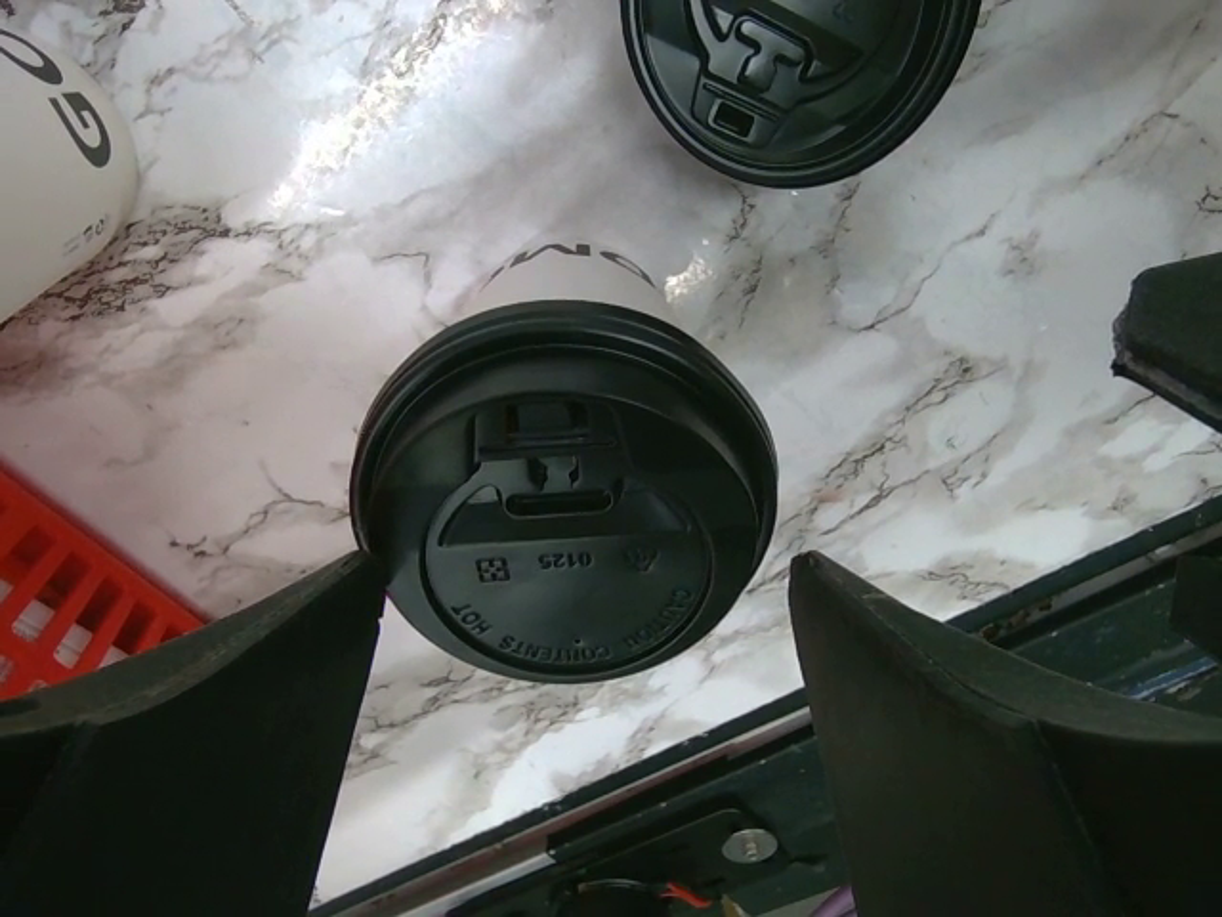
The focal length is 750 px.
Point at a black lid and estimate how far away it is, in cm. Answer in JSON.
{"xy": [787, 94], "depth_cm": 20.9}
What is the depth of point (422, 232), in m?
0.233
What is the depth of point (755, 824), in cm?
40.5
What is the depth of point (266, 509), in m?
0.285
